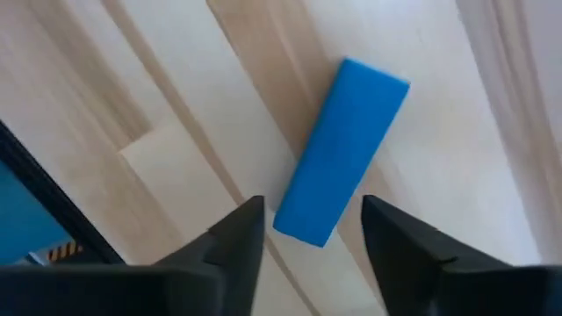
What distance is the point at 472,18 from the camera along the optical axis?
0.11m

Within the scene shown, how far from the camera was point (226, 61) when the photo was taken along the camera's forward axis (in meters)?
0.13

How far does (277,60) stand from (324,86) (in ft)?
0.08

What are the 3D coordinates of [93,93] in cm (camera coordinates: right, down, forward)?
(-9.9, -3.4, 14.7)

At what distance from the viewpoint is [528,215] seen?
13.8 centimetres

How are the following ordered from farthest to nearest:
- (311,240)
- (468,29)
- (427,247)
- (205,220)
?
(205,220), (311,240), (468,29), (427,247)

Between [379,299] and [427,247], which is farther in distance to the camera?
[379,299]

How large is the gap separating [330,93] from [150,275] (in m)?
0.10

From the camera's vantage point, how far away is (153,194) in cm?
16.6

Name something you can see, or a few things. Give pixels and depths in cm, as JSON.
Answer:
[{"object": "blue block", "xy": [342, 151], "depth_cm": 12.7}]

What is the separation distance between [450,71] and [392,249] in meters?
0.08

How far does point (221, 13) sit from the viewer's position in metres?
0.12

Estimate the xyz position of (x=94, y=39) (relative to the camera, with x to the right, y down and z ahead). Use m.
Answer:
(-0.092, -0.058, 0.137)

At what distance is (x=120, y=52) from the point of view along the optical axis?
13.7 cm

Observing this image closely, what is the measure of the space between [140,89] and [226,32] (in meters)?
0.05

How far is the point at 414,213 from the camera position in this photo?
146mm

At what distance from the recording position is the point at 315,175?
13.2cm
